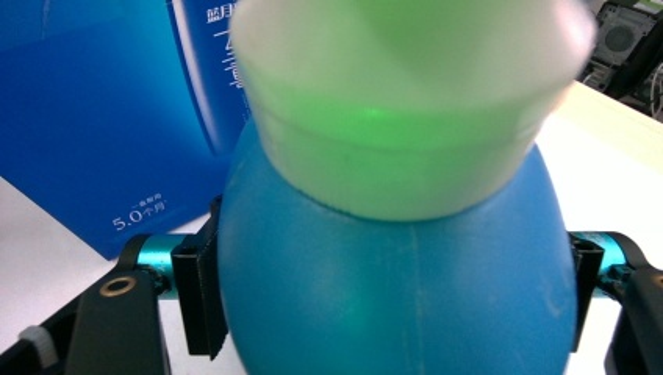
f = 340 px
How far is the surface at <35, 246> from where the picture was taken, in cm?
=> 23.5 centimeters
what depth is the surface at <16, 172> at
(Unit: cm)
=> 15.7 centimeters
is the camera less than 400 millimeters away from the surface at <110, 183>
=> yes
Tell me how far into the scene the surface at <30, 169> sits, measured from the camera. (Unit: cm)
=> 16.0 centimeters
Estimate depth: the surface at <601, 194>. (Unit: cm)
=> 24.0 centimeters
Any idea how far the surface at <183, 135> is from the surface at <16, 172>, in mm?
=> 76 millimeters
